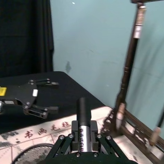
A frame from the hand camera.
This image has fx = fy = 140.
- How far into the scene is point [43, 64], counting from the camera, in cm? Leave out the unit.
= 97.1
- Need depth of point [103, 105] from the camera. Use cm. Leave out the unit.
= 53.2
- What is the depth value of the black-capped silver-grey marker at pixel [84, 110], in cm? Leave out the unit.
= 17.1
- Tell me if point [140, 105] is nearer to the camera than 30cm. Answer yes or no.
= No
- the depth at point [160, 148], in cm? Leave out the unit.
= 24.6
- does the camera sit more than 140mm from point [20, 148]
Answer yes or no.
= Yes
